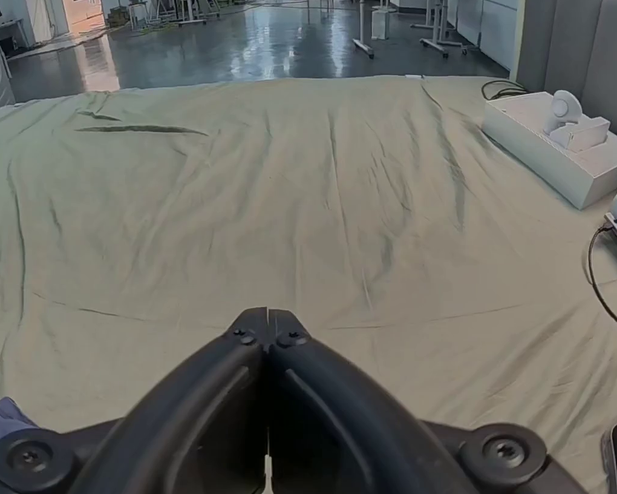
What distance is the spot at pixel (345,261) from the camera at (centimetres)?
Looks like 41.3 cm.
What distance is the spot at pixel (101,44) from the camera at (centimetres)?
Looks like 401.4 cm.
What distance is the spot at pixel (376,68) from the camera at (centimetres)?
Looks like 250.7 cm.
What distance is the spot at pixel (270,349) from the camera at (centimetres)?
Looks like 9.0 cm.
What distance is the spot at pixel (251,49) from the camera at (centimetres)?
Looks like 311.4 cm.
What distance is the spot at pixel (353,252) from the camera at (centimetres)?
Looks like 42.4 cm.
